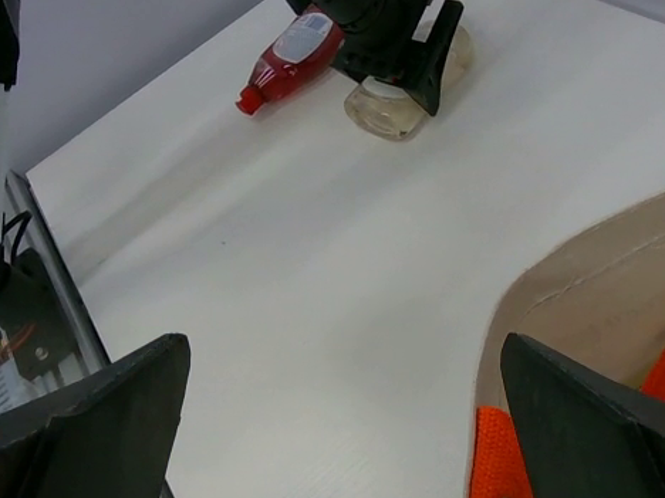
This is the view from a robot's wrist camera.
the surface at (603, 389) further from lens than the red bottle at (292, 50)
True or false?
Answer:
false
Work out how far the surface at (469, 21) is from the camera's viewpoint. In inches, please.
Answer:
28 in
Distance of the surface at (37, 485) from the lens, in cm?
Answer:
8 cm
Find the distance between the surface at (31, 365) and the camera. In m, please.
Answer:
0.62 m
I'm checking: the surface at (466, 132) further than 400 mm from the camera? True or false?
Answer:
true
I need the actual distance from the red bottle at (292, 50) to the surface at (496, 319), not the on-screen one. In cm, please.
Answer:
60 cm
